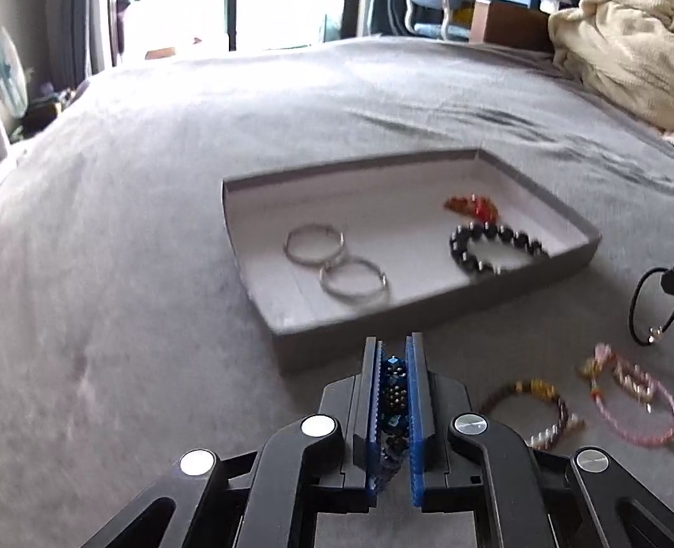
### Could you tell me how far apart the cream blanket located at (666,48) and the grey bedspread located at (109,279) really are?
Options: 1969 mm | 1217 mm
1217 mm

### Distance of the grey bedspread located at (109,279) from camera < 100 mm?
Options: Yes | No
No

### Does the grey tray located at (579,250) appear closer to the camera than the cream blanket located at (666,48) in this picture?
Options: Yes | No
Yes

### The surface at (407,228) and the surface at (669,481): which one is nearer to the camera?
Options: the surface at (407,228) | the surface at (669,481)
the surface at (669,481)

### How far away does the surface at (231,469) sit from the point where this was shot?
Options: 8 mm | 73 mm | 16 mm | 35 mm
73 mm

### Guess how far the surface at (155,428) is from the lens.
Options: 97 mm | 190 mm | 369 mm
190 mm

